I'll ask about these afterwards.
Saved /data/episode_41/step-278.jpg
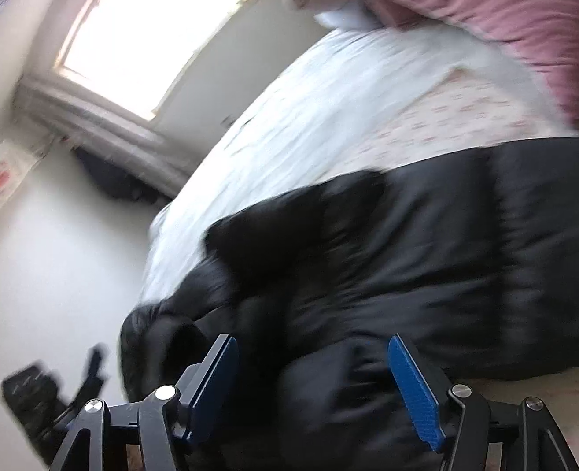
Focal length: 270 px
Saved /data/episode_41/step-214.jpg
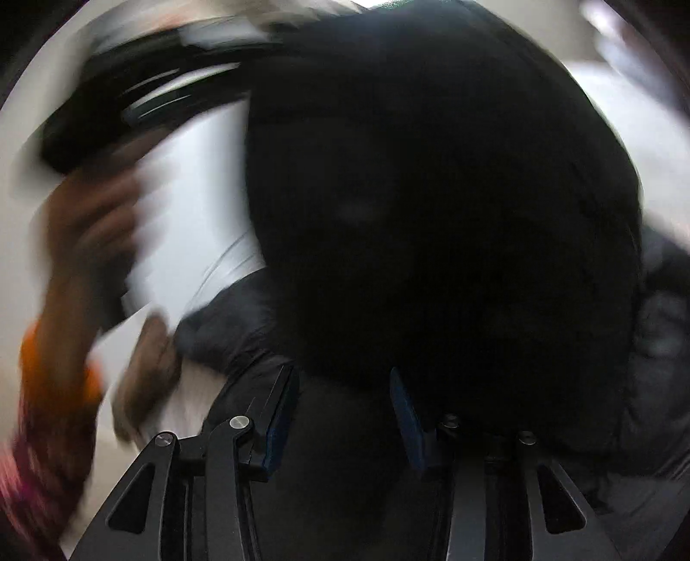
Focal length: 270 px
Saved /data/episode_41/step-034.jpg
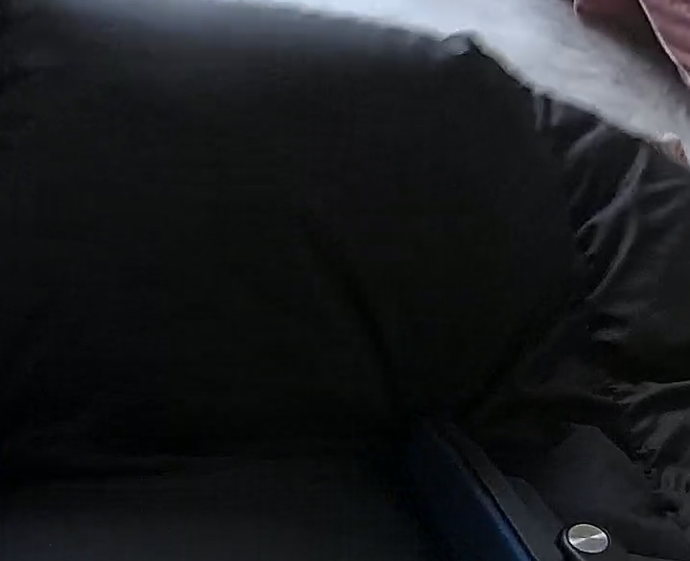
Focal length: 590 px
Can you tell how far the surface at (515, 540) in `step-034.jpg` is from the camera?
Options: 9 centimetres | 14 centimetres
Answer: 9 centimetres
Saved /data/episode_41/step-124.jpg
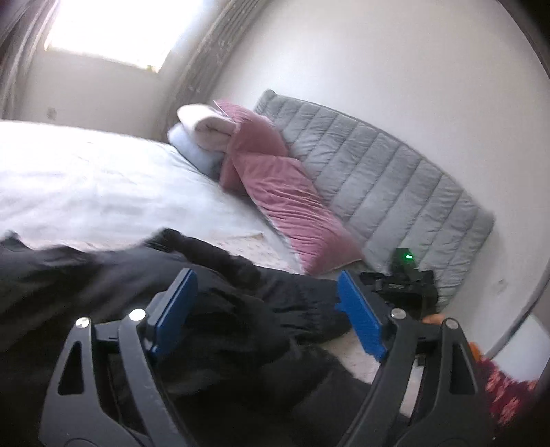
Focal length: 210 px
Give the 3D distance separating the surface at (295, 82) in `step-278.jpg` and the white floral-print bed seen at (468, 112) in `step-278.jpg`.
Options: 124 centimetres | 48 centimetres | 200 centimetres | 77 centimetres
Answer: 77 centimetres
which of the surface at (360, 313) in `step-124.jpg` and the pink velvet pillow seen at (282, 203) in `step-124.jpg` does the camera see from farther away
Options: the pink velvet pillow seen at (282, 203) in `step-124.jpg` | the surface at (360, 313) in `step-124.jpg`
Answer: the pink velvet pillow seen at (282, 203) in `step-124.jpg`
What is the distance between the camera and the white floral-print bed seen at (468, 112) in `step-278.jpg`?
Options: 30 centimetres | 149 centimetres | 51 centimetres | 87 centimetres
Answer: 30 centimetres
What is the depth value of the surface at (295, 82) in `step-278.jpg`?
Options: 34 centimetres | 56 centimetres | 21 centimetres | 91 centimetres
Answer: 91 centimetres
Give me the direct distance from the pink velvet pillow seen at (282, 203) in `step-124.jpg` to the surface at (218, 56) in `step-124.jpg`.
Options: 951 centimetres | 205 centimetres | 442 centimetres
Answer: 205 centimetres
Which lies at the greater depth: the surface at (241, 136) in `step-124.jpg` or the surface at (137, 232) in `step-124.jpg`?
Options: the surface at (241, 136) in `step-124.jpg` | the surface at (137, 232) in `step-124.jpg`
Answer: the surface at (241, 136) in `step-124.jpg`
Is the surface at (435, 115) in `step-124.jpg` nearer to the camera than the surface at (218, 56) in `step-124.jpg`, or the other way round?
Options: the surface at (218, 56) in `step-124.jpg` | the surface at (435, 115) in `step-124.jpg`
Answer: the surface at (435, 115) in `step-124.jpg`
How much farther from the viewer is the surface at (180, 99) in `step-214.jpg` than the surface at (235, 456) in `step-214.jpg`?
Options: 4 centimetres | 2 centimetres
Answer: 4 centimetres
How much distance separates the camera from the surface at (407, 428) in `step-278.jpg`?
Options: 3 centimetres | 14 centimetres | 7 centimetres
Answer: 14 centimetres
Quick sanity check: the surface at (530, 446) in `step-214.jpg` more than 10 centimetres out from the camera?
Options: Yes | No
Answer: No
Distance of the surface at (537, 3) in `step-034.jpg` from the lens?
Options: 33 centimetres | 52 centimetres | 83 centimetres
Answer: 83 centimetres
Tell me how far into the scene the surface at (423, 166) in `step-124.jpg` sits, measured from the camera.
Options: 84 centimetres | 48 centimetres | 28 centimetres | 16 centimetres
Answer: 84 centimetres
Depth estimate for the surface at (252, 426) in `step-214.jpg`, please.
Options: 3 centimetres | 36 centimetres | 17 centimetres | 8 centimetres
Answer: 8 centimetres
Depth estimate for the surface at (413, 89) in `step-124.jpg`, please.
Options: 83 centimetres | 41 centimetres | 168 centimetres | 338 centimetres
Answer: 83 centimetres
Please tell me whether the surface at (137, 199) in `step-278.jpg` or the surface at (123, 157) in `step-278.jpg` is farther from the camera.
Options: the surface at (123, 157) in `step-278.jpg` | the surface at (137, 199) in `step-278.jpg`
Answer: the surface at (137, 199) in `step-278.jpg`
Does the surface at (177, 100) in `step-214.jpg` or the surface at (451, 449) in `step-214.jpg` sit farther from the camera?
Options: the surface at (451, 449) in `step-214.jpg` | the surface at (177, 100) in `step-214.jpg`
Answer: the surface at (177, 100) in `step-214.jpg`
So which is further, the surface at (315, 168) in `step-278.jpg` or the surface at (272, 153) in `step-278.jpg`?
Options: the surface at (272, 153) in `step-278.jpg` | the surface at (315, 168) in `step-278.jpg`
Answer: the surface at (272, 153) in `step-278.jpg`
